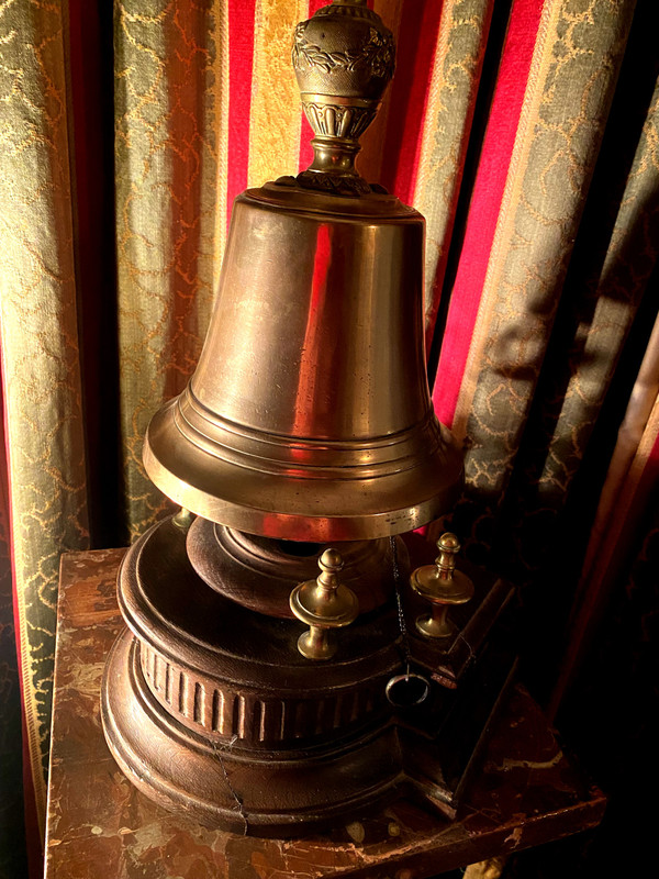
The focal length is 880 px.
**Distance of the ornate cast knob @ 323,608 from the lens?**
Approx. 53.7 centimetres.

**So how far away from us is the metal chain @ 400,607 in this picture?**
Approx. 61.6 centimetres.

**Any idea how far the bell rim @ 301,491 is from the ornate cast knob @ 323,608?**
Approx. 7.2 centimetres.

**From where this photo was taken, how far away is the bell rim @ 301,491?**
Approx. 53.6 centimetres.

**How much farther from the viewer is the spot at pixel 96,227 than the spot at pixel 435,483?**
Approx. 20.1 centimetres.

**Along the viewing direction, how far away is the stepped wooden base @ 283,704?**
Approx. 55.8 centimetres.

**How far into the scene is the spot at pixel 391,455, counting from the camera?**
Approx. 56.7 centimetres.

